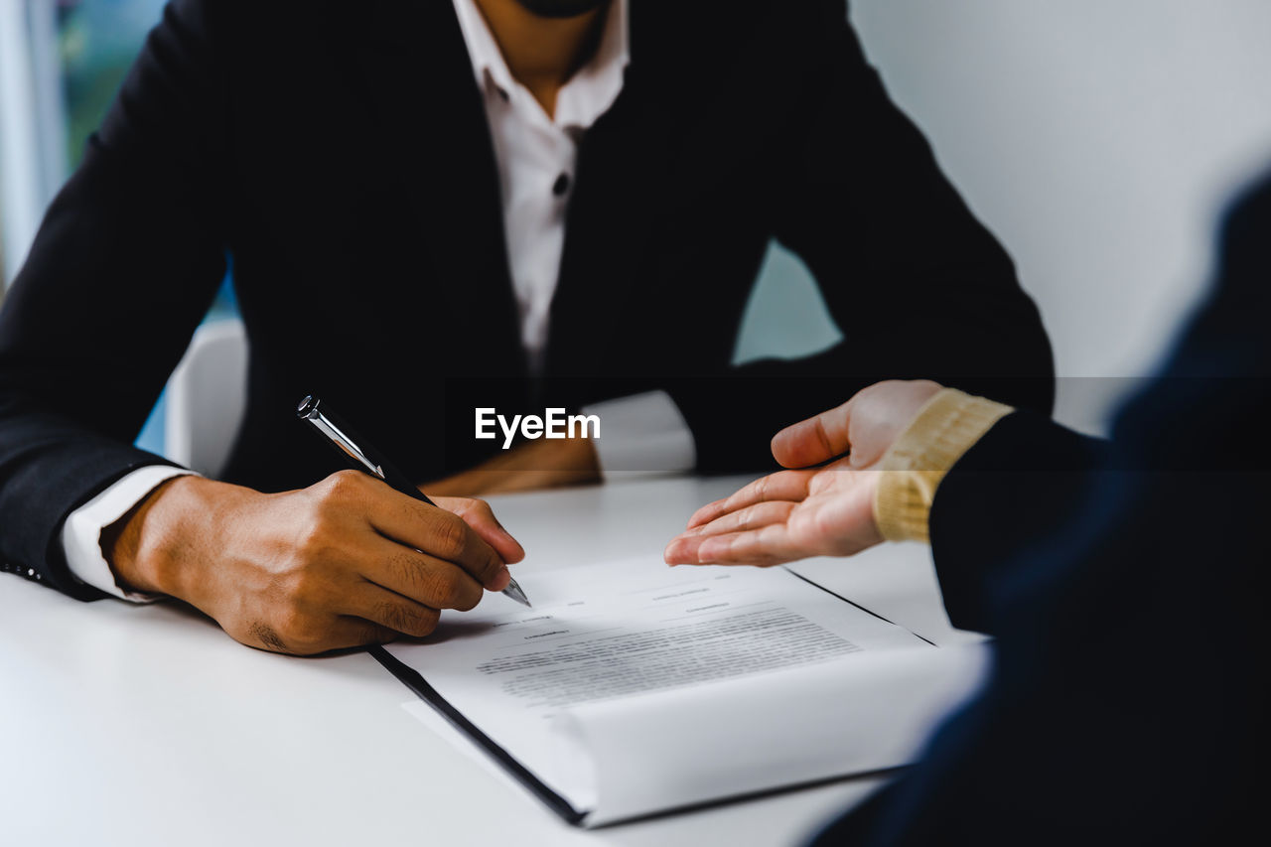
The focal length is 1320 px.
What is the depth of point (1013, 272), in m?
0.834
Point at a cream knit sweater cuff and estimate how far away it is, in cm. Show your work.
Pixel: (928, 460)
Edge pixels: (880, 532), (971, 395)
Apparent size = √((971 - 880)² + (532 - 395)²) = 164 px
Actual size ≈ 6.5 cm
Distance from the camera = focal length · actual size / apparent size = 1320 · 6.5 / 164 = 52.3 cm
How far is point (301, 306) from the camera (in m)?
0.839
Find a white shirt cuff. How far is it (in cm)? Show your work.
Pixel: (103, 517)
Edge pixels: (80, 580), (149, 466)
Apparent size = √((149 - 80)² + (580 - 466)²) = 133 px
Actual size ≈ 6.4 cm
Distance from the camera = focal length · actual size / apparent size = 1320 · 6.4 / 133 = 63.5 cm
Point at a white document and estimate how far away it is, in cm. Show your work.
Pixel: (688, 685)
Edge pixels: (393, 650), (967, 691)
Apparent size = √((967 - 393)² + (691 - 650)²) = 575 px
Actual size ≈ 22.3 cm
Distance from the camera = focal length · actual size / apparent size = 1320 · 22.3 / 575 = 51.2 cm
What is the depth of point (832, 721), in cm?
47.2
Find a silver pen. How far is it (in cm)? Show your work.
Pixel: (370, 466)
Edge pixels: (302, 402), (527, 598)
Apparent size = √((527 - 302)² + (598 - 402)²) = 298 px
Actual size ≈ 13.8 cm
Distance from the camera = focal length · actual size / apparent size = 1320 · 13.8 / 298 = 61.1 cm
